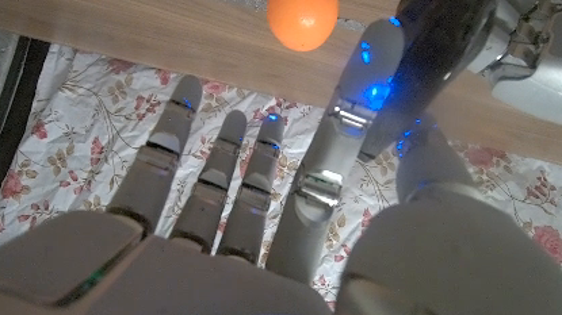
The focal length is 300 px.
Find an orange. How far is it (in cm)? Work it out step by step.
Location: (304, 6)
Edge pixels: (267, 1), (337, 1)
Apparent size = 337 - 267 = 70 px
Real size ≈ 6.9 cm
Distance = focal length · real size / apparent size = 300 · 6.9 / 70 = 29.6 cm
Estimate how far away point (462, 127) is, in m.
0.571
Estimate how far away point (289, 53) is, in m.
0.468
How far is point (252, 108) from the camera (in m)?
0.626
